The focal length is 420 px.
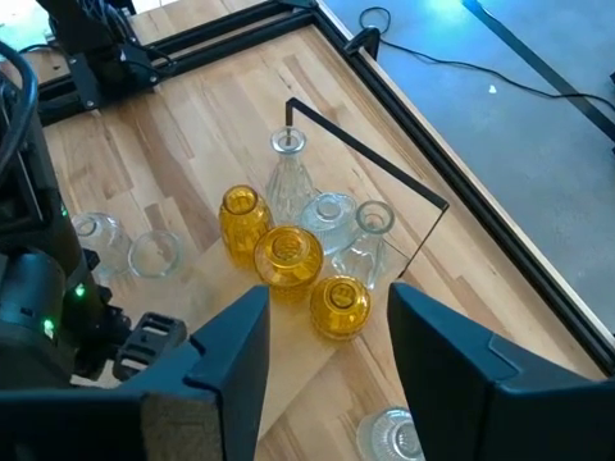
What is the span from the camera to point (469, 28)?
205.1 centimetres

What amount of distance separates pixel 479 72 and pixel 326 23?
4.688 feet

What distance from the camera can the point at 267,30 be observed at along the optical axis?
740mm

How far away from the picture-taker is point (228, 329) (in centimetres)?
7.6

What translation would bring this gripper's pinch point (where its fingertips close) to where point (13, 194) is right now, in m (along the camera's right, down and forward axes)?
(-0.156, -0.037, 0.095)

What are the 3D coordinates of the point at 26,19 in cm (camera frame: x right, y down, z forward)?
(-52.9, -39.7, 75.4)

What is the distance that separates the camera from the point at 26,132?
0.666 feet

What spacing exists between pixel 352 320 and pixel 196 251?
0.261 metres

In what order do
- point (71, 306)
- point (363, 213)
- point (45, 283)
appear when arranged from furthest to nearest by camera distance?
point (363, 213)
point (71, 306)
point (45, 283)

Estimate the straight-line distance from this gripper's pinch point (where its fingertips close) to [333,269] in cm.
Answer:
39.6

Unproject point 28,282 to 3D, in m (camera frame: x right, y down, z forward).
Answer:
(-0.140, 0.026, 0.202)

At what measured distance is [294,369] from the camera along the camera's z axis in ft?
1.501

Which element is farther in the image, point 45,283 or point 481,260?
point 481,260

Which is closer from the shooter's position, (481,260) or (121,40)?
(481,260)

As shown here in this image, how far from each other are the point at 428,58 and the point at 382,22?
0.320 metres

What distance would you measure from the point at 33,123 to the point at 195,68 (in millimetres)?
551

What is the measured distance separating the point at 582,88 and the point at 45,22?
2.054 m

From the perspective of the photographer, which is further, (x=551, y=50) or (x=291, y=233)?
(x=551, y=50)

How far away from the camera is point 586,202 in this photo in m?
1.610

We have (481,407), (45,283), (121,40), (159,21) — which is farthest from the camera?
(159,21)

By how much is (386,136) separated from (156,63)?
40.9 cm

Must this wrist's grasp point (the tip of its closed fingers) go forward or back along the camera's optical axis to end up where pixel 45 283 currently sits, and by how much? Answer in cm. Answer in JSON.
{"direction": "forward", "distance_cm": 10.0}

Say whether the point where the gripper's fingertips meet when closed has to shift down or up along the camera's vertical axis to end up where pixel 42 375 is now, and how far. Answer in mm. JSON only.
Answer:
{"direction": "down", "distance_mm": 53}

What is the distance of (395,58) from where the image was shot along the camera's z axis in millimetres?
1947

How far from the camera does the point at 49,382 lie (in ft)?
0.662

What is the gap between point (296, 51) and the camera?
0.733 m

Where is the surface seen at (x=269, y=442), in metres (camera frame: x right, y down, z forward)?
(-0.043, 0.238, 0.465)
